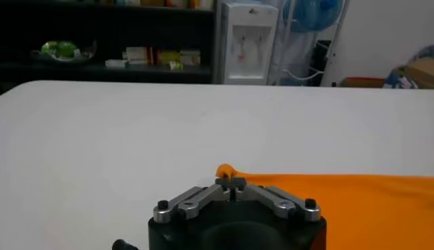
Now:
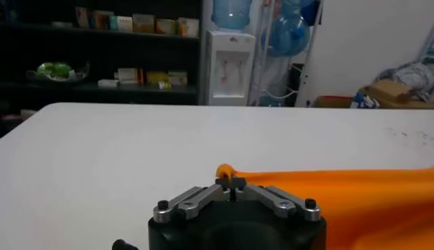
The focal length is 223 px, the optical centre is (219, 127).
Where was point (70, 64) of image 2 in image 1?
[75, 43]
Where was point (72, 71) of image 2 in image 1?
[78, 50]
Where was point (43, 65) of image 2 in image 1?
[46, 44]
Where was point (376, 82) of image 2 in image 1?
[414, 61]
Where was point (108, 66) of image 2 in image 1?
[116, 45]
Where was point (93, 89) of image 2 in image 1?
[100, 70]
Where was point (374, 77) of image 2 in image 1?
[411, 56]
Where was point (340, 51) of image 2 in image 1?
[374, 26]
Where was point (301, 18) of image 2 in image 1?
out of view
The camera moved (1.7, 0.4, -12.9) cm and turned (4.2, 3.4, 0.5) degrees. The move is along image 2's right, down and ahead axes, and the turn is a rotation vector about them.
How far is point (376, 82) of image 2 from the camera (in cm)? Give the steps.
Match in image 1: (414, 61)
Lens distortion: small
Corrected for the turn = (414, 61) rotated by (-4.2, -3.4, -0.5) degrees = (388, 80)
Disparity in x = 388 - 376 = 12 px
Pixels from centre = 388 - 219 = 169 px
Depth = (focal length * move right - pixels from centre * move ahead) / disparity = (223 * 1.7 - 169 * (-12.9)) / 12 = (379.1 - (-2180.1)) / 12 = 2559.2 / 12 = 213.3 cm
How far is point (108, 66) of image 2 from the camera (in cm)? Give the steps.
Match in image 1: (116, 45)
Lens distortion: small
Corrected for the turn = (116, 45) rotated by (-4.2, -3.4, -0.5) degrees = (102, 62)
Disparity in x = 102 - 108 = -6 px, too small to triangulate
Depth: about 173.7 cm
